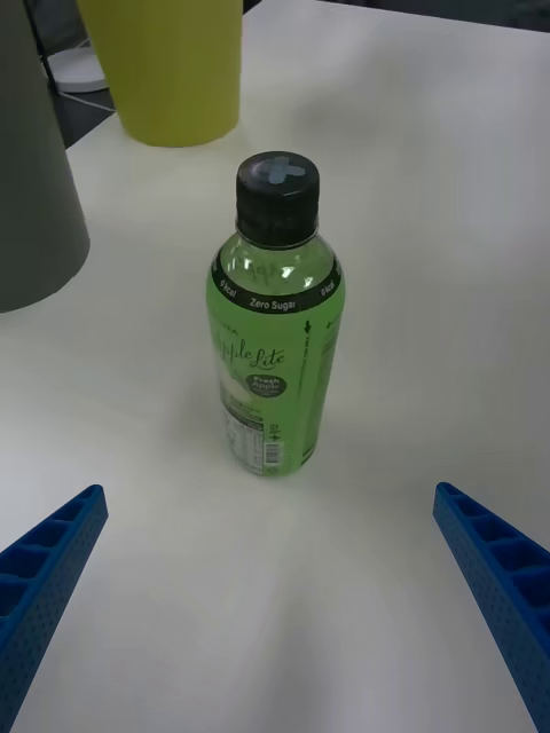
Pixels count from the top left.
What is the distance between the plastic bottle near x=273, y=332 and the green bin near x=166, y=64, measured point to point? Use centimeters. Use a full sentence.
From the plastic bottle to the green bin near x=166, y=64 it is 45.3 centimetres.

